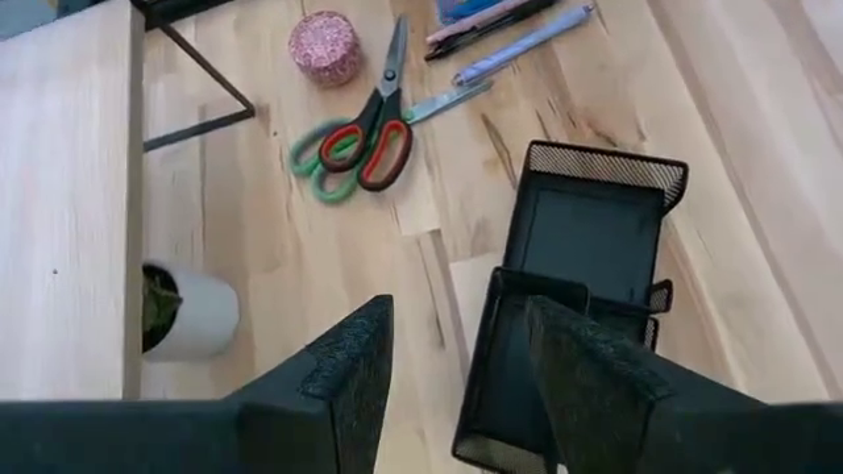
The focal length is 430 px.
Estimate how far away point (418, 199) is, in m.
0.367
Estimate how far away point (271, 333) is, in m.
0.361
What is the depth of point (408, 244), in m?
0.358
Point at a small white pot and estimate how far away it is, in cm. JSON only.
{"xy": [185, 314], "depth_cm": 30.8}
